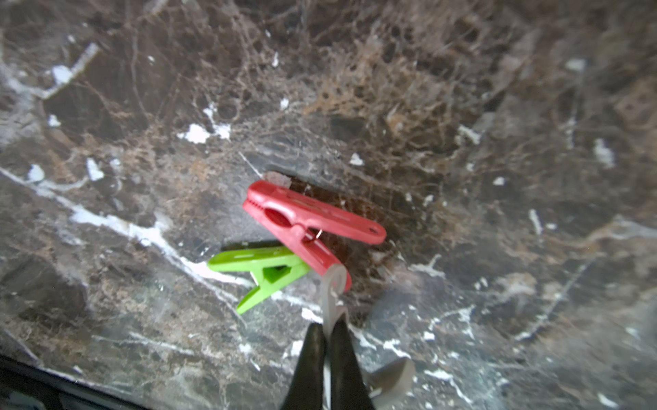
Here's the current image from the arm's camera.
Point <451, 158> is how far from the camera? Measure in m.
0.083 metres

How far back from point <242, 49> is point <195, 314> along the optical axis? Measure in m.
0.054 metres

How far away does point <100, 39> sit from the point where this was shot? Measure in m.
0.090 metres

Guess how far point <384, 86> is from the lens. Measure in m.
0.079 metres

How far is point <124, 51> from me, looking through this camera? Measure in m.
0.090 metres

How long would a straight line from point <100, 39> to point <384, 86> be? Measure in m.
0.112 metres

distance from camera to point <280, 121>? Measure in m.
0.089 metres

